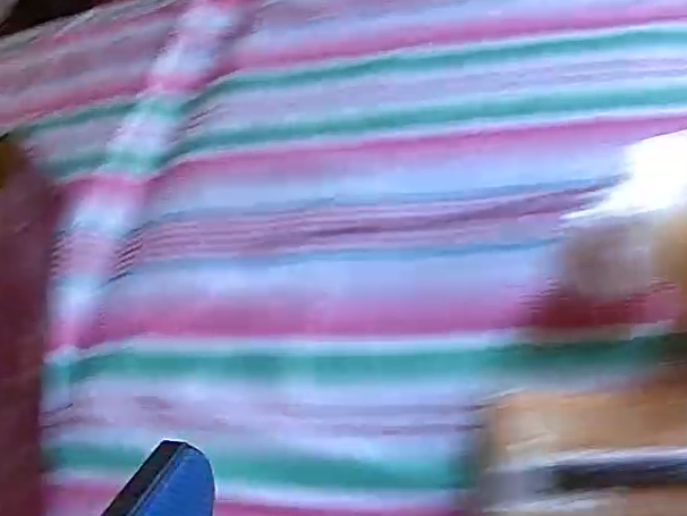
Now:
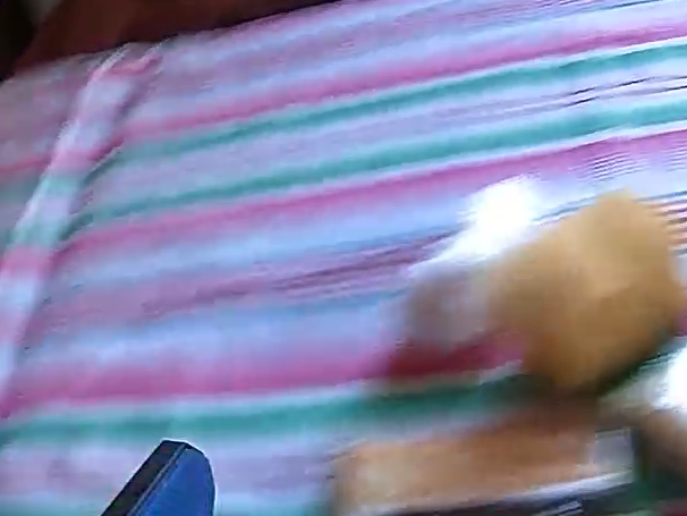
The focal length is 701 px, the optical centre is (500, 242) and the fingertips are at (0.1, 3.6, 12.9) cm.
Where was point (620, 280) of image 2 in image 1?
out of view
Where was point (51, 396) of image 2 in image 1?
[144, 329]
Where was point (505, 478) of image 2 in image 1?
[667, 434]
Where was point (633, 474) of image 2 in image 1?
out of view
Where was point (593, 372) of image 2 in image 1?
out of view
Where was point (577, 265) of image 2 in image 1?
out of view
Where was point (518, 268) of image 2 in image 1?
out of view
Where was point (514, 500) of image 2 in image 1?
[676, 458]
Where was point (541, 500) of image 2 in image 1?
out of view
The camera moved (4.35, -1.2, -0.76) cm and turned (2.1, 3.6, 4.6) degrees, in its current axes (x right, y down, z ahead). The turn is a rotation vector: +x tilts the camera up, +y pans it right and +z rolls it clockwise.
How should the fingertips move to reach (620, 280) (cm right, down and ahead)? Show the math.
Match in image 1: out of view, so can't triangulate
Estimated depth: about 21.3 cm
Right of the camera = (x - centre x) * depth / focal length = (620 - 500) * 21.3 / 701 = 3.6 cm
Down from the camera = (y - centre y) * depth / focal length = (280 - 242) * 21.3 / 701 = 1.2 cm
Offset = (right, down, depth) - fingertips = (3.6, 1.2, 21.3) - (0.1, 3.6, 12.9) = (3.5, -2.4, 8.4) cm
Between the fingers? no
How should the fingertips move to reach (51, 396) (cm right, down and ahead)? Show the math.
Match in image 1: (144, 329)
Lens distortion: too large to triangulate
Estimated depth: about 28.1 cm
Right of the camera: about -21.6 cm
Down from the camera: about 7.4 cm
Offset = (right, down, depth) - fingertips = (-21.6, 7.4, 28.1) - (0.1, 3.6, 12.9) = (-21.7, 3.8, 15.2) cm
Between the fingers? no
